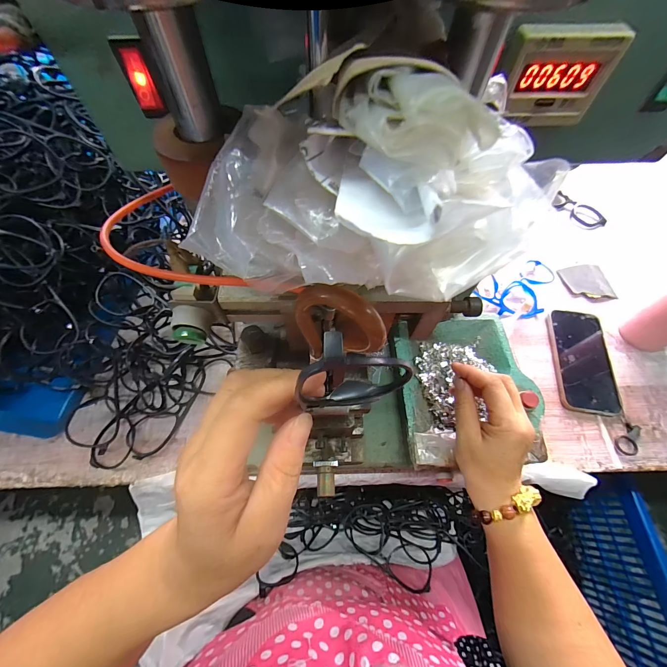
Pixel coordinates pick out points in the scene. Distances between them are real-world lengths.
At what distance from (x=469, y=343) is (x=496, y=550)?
9.04 inches

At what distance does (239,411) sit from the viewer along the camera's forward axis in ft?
0.47

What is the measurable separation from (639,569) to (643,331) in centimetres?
59.0

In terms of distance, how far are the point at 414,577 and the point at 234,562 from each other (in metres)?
0.41

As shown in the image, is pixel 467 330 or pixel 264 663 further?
pixel 467 330

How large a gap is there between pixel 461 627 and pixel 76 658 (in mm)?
416

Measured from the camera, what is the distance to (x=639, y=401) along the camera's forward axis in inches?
17.18

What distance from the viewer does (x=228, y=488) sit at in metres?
0.14

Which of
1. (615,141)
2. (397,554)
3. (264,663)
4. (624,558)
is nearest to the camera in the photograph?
(615,141)

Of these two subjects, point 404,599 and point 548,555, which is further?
point 404,599

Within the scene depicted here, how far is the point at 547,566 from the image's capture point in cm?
27.0

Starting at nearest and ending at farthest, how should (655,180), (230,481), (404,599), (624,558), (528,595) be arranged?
(230,481) < (528,595) < (404,599) < (624,558) < (655,180)

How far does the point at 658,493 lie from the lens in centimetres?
109.2

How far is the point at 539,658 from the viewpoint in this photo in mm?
252

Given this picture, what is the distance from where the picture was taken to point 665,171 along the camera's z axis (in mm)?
833

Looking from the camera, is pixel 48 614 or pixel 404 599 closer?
pixel 48 614

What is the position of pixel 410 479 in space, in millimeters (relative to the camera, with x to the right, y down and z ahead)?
(97, 184, 387)

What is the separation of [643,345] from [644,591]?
1.954 feet

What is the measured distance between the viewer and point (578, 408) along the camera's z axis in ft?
1.40

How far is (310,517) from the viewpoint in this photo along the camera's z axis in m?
0.50

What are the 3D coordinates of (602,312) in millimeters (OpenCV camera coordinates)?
(438, -34, 500)

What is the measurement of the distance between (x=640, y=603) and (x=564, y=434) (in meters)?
0.62

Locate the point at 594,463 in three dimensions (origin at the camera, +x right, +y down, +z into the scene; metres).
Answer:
(0.337, 0.168, 0.397)
